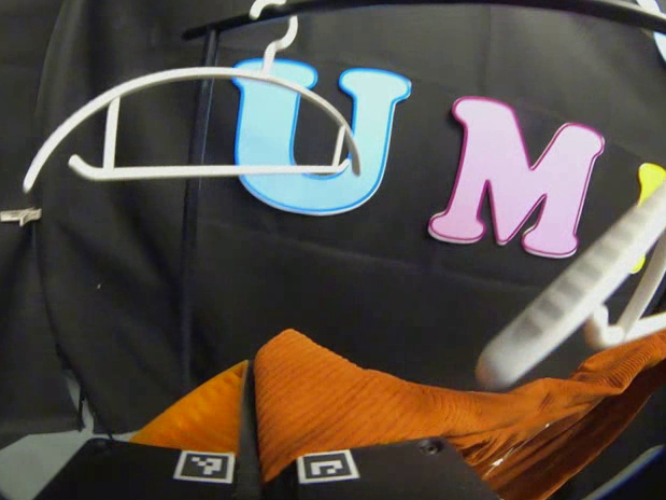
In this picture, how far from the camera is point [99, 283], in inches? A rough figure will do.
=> 29 inches
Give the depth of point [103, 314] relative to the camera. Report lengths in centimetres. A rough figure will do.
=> 77 centimetres
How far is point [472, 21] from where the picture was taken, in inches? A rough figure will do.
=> 19 inches
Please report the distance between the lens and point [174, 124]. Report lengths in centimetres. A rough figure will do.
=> 58 centimetres
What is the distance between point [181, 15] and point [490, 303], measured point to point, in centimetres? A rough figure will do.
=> 94 centimetres
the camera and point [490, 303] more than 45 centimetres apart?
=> Yes
